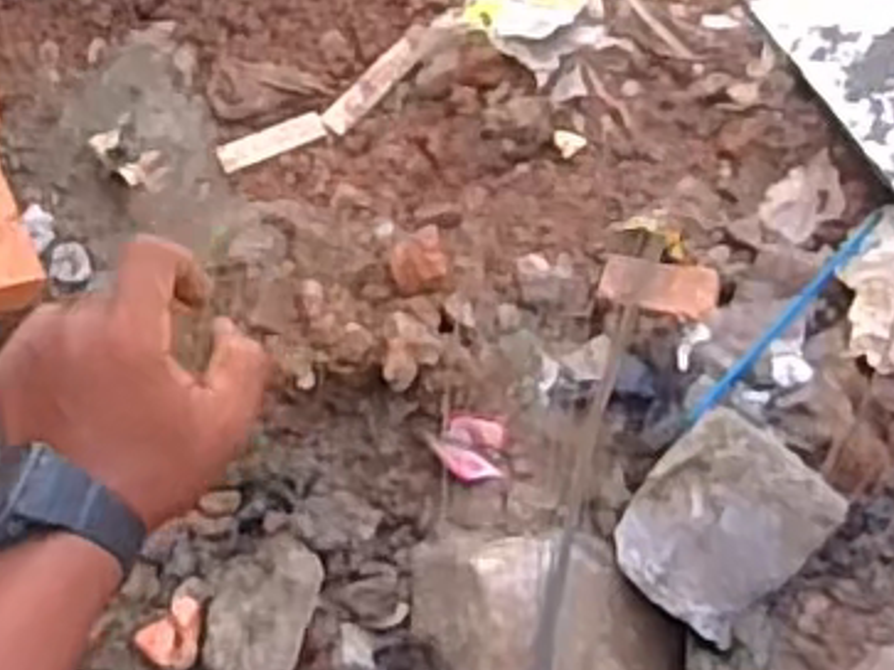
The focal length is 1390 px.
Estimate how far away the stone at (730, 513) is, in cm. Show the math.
Edges: (793, 451), (653, 606)
Actual size ≈ 13.8 cm
Apparent size = sqrt((793 - 653)^2 + (606 - 451)^2) = 209 px
Depth = focal length * actual size / apparent size = 1390 * 13.8 / 209 = 91.8 cm
